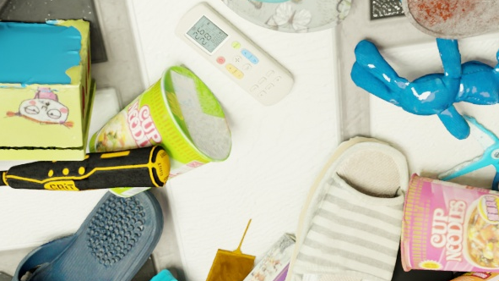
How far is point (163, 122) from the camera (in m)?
0.669
